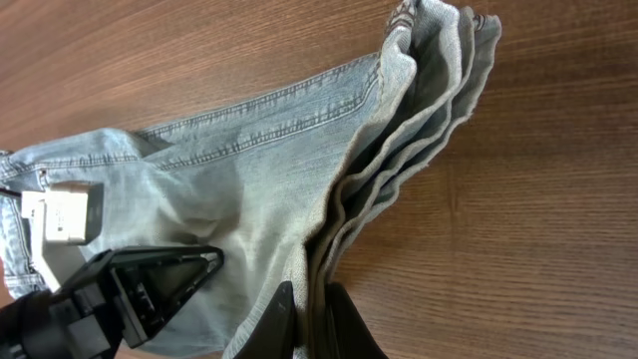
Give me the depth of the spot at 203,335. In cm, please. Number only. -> 28.2
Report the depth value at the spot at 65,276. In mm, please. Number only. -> 221
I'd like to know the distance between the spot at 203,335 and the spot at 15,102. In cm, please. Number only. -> 43.4
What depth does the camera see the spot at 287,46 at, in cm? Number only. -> 25.4
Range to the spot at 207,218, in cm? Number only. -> 28.0
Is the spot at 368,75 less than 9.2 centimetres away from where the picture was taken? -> no
